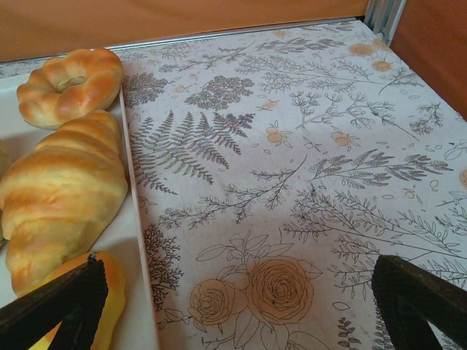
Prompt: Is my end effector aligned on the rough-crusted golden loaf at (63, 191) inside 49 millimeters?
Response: no

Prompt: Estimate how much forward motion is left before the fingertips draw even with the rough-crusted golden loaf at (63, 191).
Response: About 75 millimeters, forward only.

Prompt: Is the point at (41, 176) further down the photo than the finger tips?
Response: No.

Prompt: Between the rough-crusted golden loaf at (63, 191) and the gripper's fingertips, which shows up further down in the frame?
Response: In the frame, the gripper's fingertips appear further down.

